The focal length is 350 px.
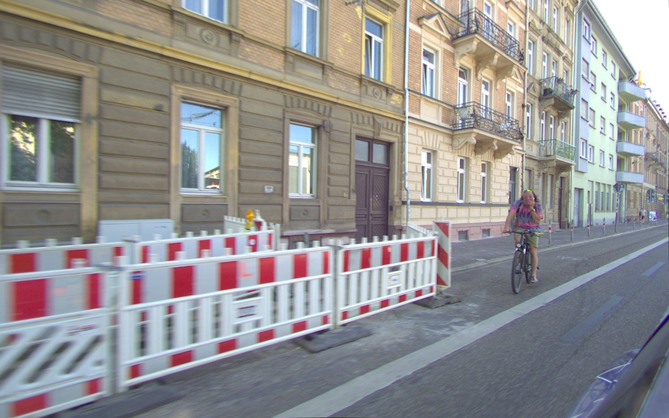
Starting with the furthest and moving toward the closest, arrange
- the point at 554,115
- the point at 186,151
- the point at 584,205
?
the point at 584,205, the point at 554,115, the point at 186,151

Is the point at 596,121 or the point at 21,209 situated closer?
the point at 21,209

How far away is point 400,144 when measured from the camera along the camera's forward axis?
11.3 m

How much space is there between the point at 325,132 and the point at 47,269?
6.93 meters

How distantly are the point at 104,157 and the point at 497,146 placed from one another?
15196mm

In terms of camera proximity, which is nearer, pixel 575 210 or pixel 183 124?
pixel 183 124

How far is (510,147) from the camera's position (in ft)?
50.5

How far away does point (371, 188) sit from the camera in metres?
10.8

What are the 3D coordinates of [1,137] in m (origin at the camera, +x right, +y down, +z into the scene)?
(-4.98, -0.99, 5.24)

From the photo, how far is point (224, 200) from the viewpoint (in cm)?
749

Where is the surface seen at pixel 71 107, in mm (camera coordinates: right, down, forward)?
(-4366, -1593, 5851)

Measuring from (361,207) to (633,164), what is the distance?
42.8 m

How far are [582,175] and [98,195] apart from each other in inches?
1144

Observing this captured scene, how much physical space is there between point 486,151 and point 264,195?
36.9 feet

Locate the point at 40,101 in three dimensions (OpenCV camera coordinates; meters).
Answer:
(-4.67, -1.60, 5.58)

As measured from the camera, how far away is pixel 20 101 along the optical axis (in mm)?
5450

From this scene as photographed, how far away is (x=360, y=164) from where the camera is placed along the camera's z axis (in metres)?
10.4

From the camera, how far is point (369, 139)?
10.7 metres

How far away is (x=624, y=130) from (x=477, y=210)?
33459mm

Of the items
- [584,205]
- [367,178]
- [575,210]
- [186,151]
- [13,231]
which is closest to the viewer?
[13,231]

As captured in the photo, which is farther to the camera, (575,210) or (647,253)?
(575,210)

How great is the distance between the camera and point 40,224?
18.1ft

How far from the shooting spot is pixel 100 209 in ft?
19.6
